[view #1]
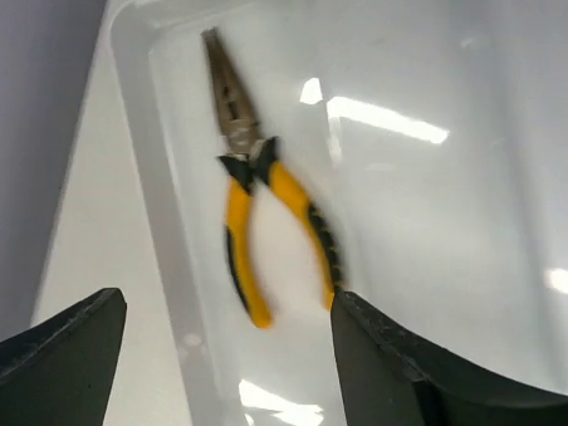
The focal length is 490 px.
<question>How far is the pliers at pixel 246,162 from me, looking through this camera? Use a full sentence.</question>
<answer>The camera is separated from the pliers at pixel 246,162 by 26.6 cm.</answer>
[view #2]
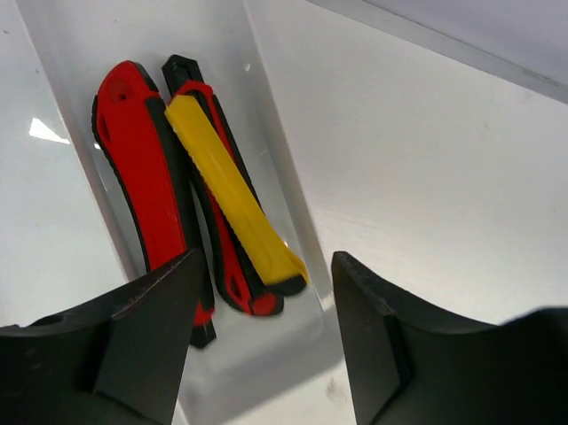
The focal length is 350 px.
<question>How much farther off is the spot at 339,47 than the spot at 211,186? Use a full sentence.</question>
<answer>The depth of the spot at 339,47 exceeds that of the spot at 211,186 by 4.6 cm.</answer>
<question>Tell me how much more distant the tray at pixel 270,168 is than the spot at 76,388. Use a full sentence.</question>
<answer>Behind the spot at 76,388, at a greater camera distance, sits the tray at pixel 270,168, by 15.4 cm.</answer>
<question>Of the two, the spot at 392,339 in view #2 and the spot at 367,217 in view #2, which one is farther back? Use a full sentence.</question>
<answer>Of the spot at 392,339 in view #2 and the spot at 367,217 in view #2, the one farther from the camera is the spot at 367,217 in view #2.</answer>
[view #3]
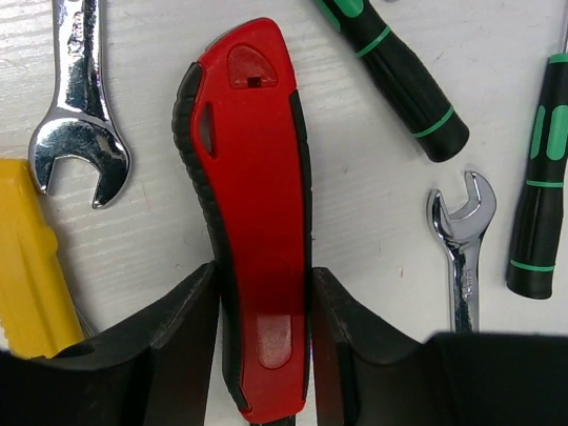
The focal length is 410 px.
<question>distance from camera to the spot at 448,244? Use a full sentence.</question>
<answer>Relative to the camera, the spot at 448,244 sits at a depth of 16.9 cm.</answer>
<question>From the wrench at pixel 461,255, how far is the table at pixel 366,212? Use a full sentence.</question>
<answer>The straight-line distance between the wrench at pixel 461,255 and the table at pixel 366,212 is 4.9 cm.</answer>
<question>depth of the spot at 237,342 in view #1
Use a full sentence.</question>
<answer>The estimated depth of the spot at 237,342 in view #1 from the camera is 27.9 cm.</answer>
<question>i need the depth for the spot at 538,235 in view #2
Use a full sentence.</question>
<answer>The spot at 538,235 in view #2 sits 28.6 cm from the camera.</answer>
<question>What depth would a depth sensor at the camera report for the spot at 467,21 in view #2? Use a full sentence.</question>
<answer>The camera is separated from the spot at 467,21 in view #2 by 24.1 cm.</answer>
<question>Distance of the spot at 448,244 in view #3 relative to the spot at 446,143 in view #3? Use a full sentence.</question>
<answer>Taking depth into account, the spot at 446,143 in view #3 and the spot at 448,244 in view #3 are 4.6 cm apart.</answer>
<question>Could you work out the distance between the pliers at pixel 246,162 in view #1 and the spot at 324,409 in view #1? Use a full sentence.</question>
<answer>The 3D distance between the pliers at pixel 246,162 in view #1 and the spot at 324,409 in view #1 comes to 14.4 cm.</answer>
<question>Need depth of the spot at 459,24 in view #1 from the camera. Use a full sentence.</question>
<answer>The camera sees the spot at 459,24 in view #1 at a depth of 25.1 cm.</answer>
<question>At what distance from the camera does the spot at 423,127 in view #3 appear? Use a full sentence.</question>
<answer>From where the picture was taken, the spot at 423,127 in view #3 is about 14.2 cm away.</answer>
